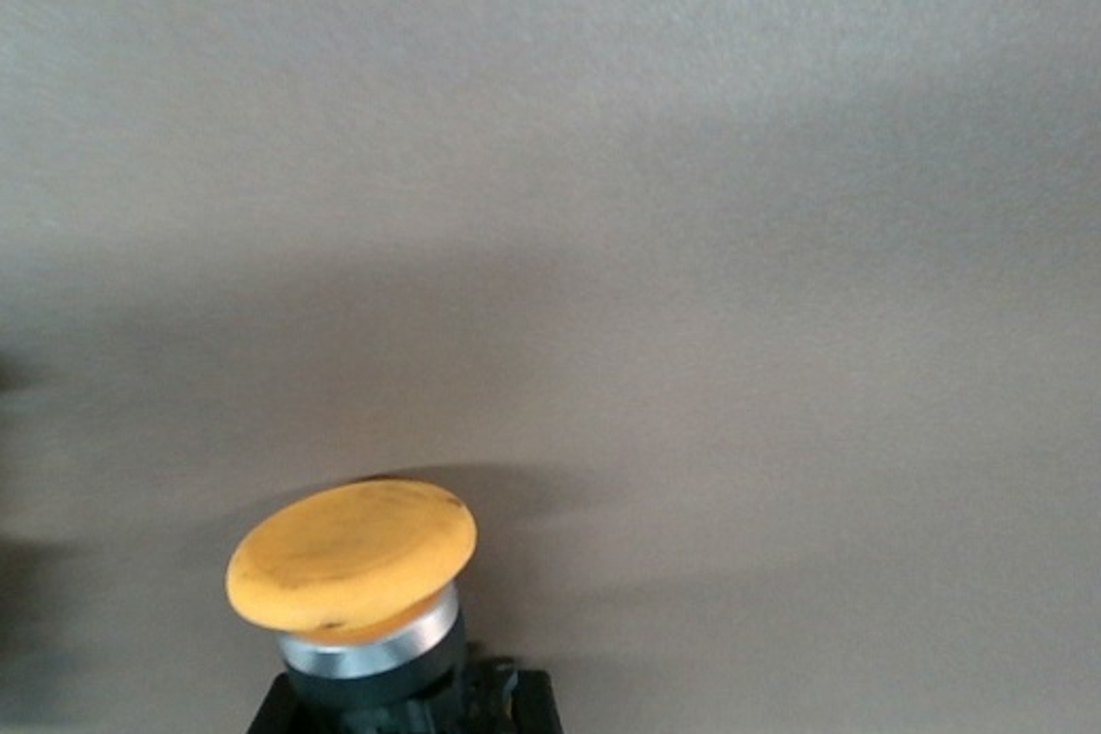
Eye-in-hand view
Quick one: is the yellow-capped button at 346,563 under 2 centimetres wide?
No
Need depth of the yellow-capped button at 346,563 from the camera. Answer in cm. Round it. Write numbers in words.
Twelve centimetres
